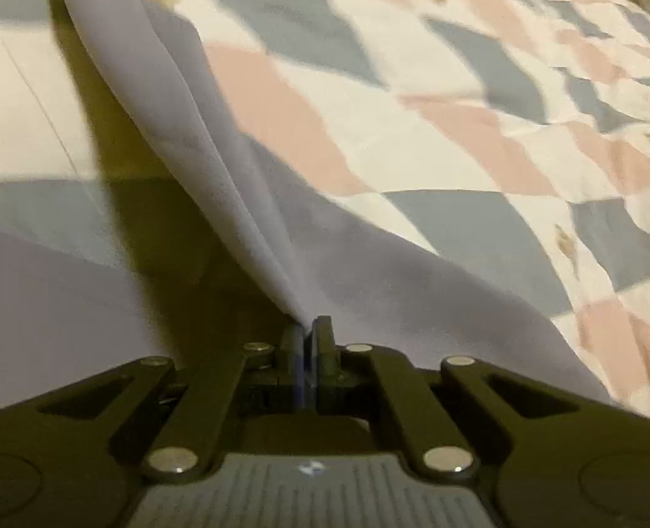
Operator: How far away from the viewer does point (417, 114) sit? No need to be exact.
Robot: Point (417, 114) sits about 16 inches away.
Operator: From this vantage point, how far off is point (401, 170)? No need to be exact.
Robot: About 14 inches from the camera.
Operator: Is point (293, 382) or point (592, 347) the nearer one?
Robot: Going with point (293, 382).
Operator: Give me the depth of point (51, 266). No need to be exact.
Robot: About 8 inches.
